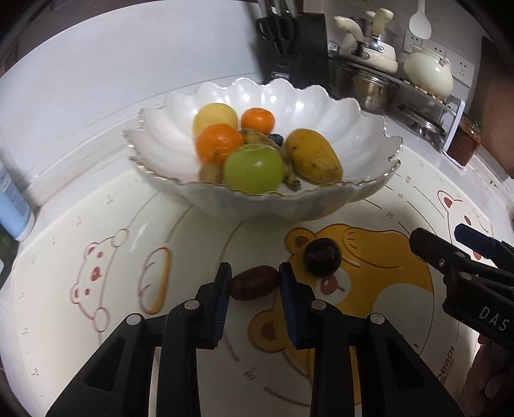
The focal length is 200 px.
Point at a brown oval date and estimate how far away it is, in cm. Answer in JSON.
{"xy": [254, 283], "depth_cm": 11.0}
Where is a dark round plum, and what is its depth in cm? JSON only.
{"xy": [322, 257], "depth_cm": 12.4}
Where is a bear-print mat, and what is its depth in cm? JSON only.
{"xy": [96, 225], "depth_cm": 16.2}
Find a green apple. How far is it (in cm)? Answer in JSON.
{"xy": [254, 172], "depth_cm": 14.2}
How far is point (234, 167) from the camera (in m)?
0.142
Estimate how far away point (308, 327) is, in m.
0.068
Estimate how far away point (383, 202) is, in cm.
18.8
